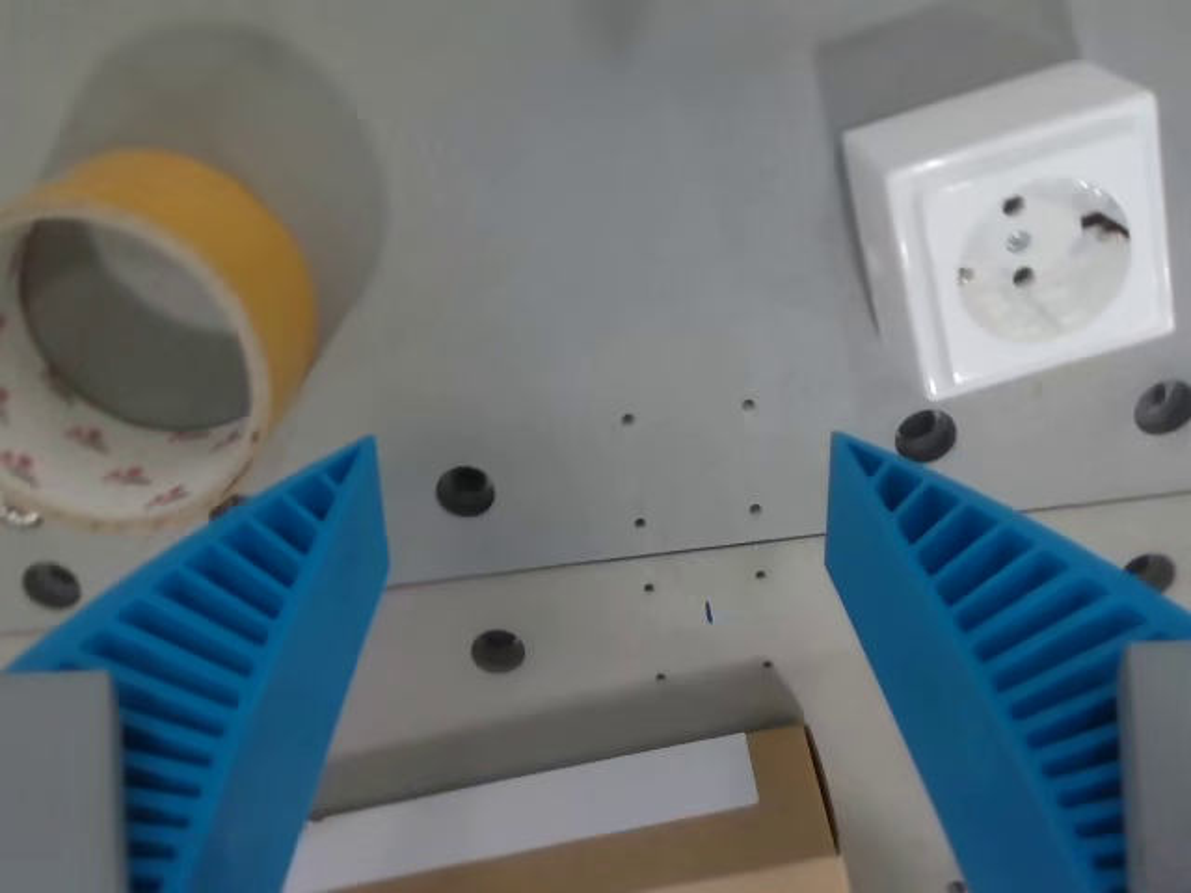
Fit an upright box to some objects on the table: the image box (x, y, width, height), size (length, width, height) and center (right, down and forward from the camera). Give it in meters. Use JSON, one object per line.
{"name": "white power socket", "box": [845, 61, 329, 339], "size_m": [0.064, 0.059, 0.051], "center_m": [0.101, -0.056, 0.285]}

